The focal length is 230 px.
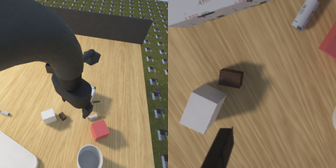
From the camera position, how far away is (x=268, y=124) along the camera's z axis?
0.378 metres

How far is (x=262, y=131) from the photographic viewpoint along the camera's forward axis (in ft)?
1.254

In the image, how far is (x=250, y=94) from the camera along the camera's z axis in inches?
14.65

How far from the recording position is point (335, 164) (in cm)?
37.7

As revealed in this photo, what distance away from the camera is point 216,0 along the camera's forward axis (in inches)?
11.27

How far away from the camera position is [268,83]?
36.4 cm

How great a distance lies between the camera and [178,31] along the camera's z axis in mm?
368

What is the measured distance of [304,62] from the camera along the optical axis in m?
0.350
